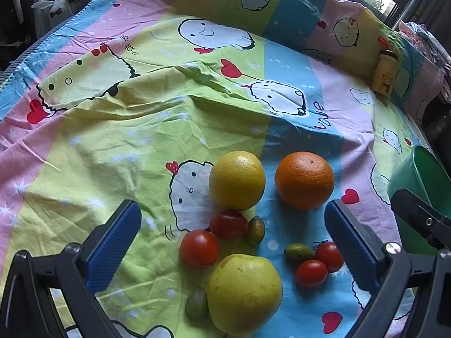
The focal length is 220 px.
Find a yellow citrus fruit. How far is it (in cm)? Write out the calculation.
Position in the image: (237, 174)
Edges: (237, 151), (237, 209)
Apparent size = 209 - 151 = 58 px
True size ≈ 5.1 cm
Distance = focal length * true size / apparent size = 220 * 5.1 / 58 = 19.3 cm
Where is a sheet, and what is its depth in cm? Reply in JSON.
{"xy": [178, 69], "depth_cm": 28.0}
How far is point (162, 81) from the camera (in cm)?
26.4
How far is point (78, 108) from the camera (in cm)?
19.6
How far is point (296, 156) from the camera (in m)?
0.220
